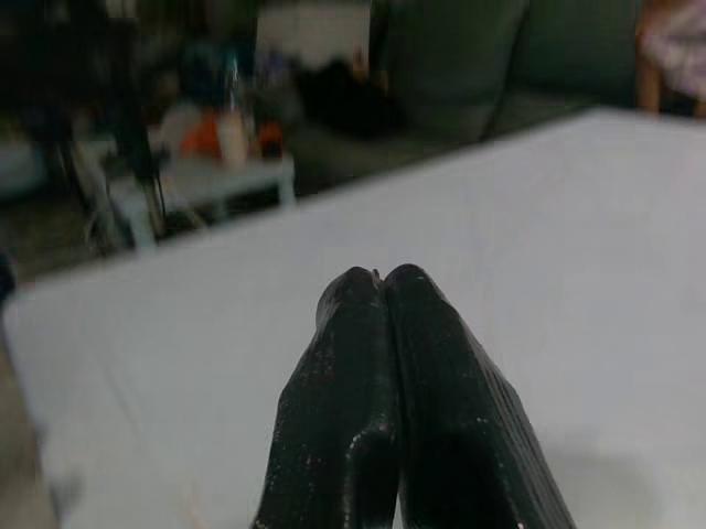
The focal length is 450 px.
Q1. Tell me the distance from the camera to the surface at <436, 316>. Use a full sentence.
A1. Along the camera's viewing axis, the surface at <436, 316> is 72 mm out.

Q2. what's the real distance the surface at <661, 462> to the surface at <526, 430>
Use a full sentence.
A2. The real-world distance between the surface at <661, 462> and the surface at <526, 430> is approximately 151 mm.

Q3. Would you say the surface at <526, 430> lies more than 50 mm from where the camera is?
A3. yes

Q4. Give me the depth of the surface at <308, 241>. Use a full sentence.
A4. From the lens, the surface at <308, 241> is about 324 mm away.

